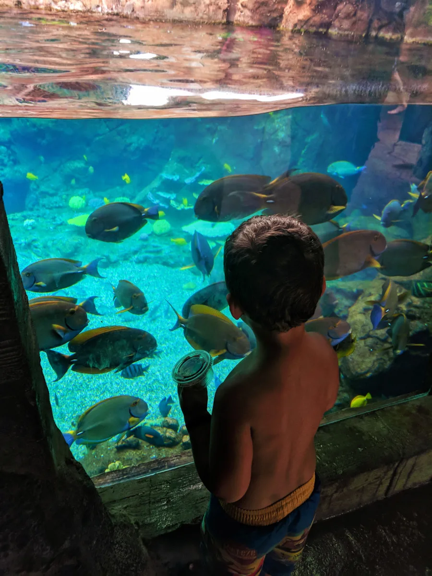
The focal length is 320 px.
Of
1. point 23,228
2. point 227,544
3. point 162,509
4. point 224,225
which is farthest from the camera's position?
point 23,228

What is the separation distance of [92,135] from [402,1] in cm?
1531

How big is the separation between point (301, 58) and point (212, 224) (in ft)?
15.5

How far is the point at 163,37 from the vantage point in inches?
265

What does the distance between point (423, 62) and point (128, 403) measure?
28.0 ft

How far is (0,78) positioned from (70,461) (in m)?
4.95

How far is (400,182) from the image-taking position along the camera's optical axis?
943cm

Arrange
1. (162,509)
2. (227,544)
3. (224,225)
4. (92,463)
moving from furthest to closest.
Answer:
1. (224,225)
2. (92,463)
3. (162,509)
4. (227,544)

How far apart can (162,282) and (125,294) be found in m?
5.78

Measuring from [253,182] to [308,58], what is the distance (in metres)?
5.13

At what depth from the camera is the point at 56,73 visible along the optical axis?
14.2ft

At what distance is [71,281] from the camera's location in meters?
2.40

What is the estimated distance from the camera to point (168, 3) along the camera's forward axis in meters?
7.95

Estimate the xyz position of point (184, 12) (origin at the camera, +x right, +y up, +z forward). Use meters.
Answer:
(-0.80, 6.97, 8.12)

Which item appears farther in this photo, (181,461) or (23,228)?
(23,228)

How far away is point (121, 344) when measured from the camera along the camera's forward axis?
212 centimetres

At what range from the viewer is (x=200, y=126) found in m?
14.4

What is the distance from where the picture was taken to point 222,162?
14992mm

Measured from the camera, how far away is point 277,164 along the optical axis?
41.5 ft

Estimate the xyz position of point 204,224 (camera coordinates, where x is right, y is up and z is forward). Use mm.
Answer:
(-356, 2006, 10117)

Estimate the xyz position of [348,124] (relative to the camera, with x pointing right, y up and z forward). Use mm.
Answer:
(4649, 5742, 11234)

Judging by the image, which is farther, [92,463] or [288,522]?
[92,463]
